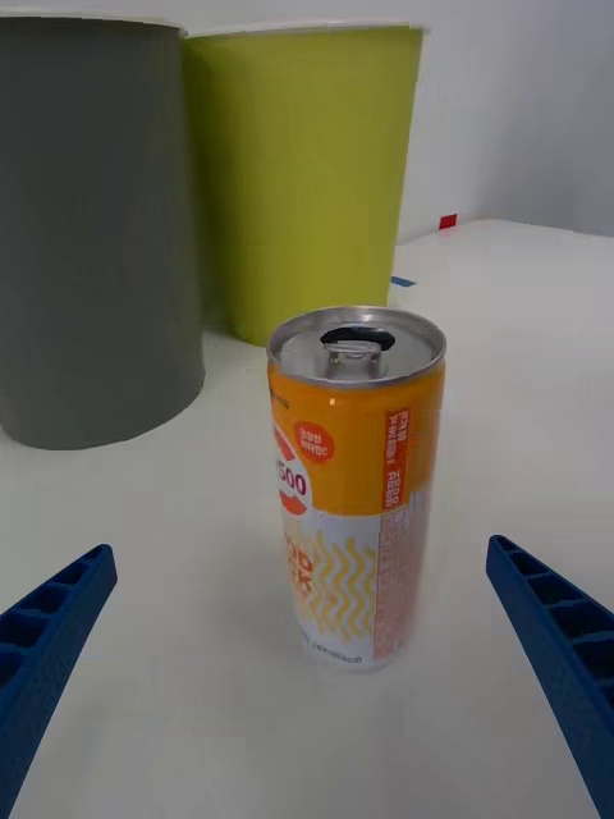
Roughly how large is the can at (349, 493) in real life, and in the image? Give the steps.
Real size ≈ 13.5 cm
Opposite edges: (343, 665), (357, 307)
Size in pixels = √((357 - 343)² + (665 - 307)²) = 358 px
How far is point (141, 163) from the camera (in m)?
0.270
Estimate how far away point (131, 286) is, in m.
0.297
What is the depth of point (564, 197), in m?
0.912
